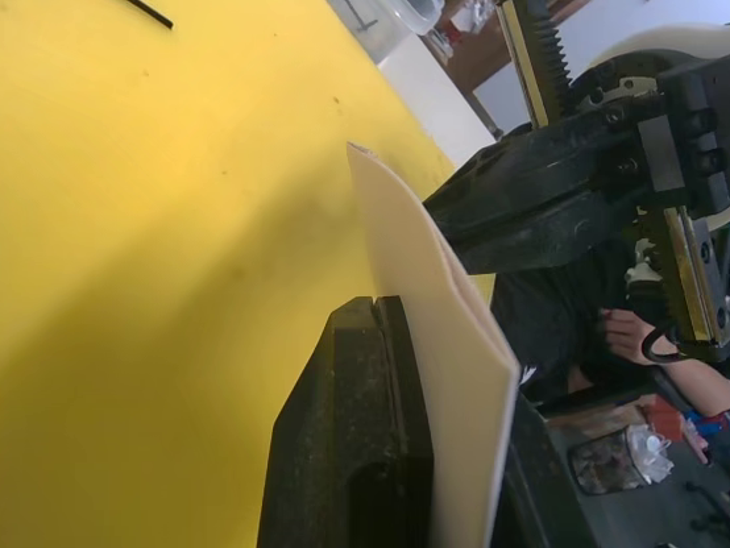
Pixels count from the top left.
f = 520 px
sensor-to-point (x=141, y=236) distance:
6.5 inches
point (x=312, y=113) camera range:
11.5 inches
point (x=133, y=364) distance to camera:
5.6 inches
point (x=111, y=241) camera depth:
6.1 inches
est. distance point (x=596, y=148) to point (x=33, y=358):
5.9 inches
measured depth of point (x=596, y=148):
5.2 inches
viewer distance to point (x=33, y=358):
4.9 inches
